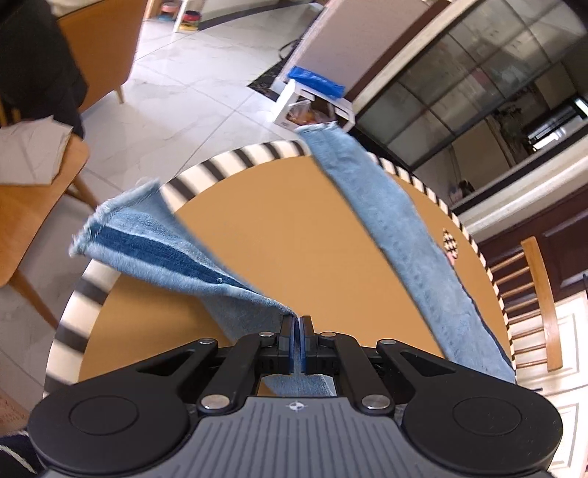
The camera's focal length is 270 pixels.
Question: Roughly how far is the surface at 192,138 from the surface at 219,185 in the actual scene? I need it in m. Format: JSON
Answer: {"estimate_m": 1.18}

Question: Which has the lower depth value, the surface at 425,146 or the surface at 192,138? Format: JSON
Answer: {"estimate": "surface at 192,138"}

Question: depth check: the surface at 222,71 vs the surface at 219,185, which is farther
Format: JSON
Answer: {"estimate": "surface at 222,71"}

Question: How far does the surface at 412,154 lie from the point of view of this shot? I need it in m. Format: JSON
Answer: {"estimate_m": 1.97}

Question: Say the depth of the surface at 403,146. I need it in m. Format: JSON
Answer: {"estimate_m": 1.94}

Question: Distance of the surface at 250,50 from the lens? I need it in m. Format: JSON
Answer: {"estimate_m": 1.89}

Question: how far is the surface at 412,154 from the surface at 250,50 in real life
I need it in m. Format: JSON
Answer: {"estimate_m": 1.66}

